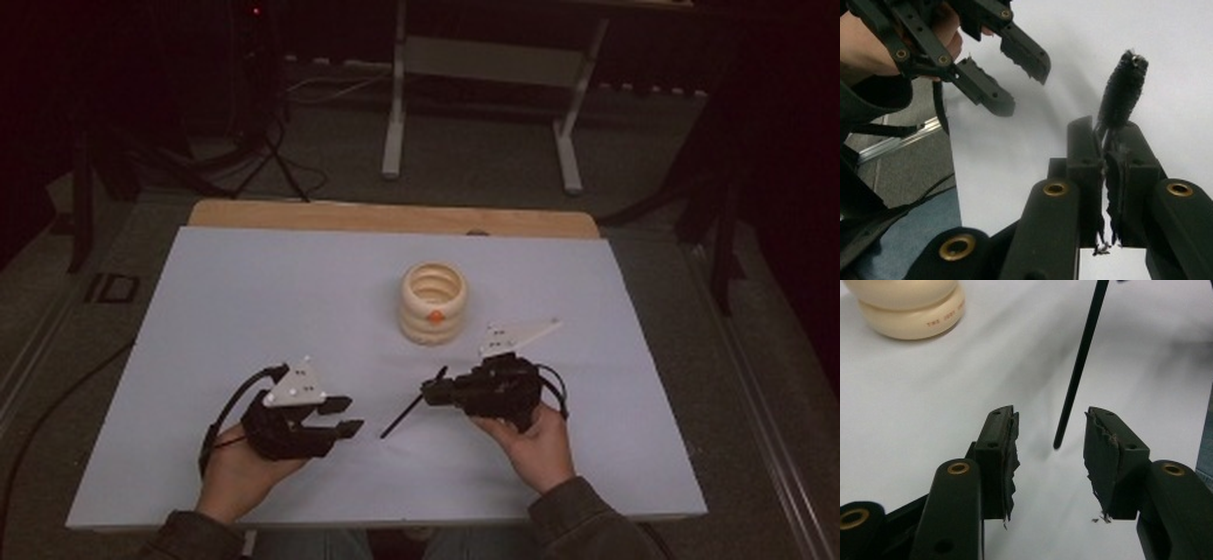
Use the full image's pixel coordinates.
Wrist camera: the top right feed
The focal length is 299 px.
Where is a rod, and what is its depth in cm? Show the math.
Pixel: (1123, 88)
Opposite edges: (1103, 95), (1133, 109)
Size in the image = sqrt((1133 - 1103)^2 + (109 - 95)^2) = 33 px
Physical size ≈ 1.0 cm
Distance = focal length * physical size / size in the image = 299 * 1.0 / 33 = 9.1 cm
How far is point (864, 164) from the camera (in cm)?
132.8
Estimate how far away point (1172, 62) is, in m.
0.290
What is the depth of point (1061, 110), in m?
0.294
